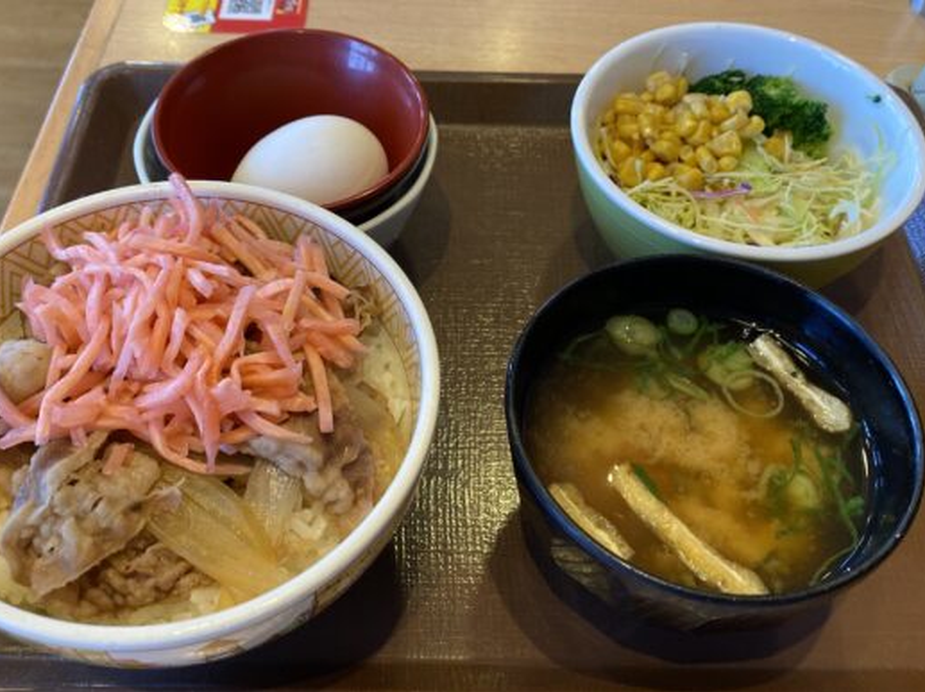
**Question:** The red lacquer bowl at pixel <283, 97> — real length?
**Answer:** About 9.6 cm.

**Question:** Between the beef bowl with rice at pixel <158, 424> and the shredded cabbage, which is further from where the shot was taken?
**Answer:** The shredded cabbage.

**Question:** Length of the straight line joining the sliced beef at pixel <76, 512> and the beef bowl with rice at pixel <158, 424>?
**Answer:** About 3.0 cm.

